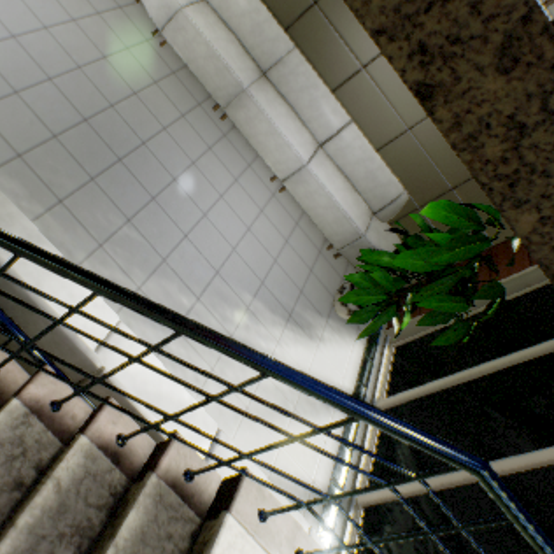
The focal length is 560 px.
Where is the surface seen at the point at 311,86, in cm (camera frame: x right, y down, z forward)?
(41, -250, 735)

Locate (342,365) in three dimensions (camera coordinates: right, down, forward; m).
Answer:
(0.74, 1.04, 6.82)

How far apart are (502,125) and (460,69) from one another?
0.17 meters

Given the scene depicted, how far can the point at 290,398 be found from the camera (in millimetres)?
5786

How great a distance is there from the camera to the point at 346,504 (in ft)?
18.8

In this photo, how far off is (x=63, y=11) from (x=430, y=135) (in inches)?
185

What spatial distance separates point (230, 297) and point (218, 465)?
3526 mm

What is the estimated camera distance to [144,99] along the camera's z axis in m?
6.16

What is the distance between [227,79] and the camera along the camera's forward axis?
687cm

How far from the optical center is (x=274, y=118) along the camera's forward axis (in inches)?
277

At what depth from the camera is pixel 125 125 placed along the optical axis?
5694 millimetres

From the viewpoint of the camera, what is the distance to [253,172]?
727 cm

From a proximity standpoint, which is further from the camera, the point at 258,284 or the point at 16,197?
the point at 258,284

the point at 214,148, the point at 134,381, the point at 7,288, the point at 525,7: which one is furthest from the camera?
the point at 214,148

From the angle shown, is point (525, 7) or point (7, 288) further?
point (7, 288)

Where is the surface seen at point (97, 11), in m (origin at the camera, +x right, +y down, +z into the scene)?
(-2.10, -3.09, 6.22)

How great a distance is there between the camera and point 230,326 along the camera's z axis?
18.3 feet

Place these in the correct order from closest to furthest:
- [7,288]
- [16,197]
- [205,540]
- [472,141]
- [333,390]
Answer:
[472,141], [333,390], [205,540], [7,288], [16,197]

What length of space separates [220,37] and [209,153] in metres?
1.49

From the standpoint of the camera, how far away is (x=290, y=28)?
23.6 ft

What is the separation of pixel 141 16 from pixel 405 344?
18.1ft

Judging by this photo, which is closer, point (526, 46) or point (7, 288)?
point (526, 46)

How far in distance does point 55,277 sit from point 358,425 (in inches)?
164
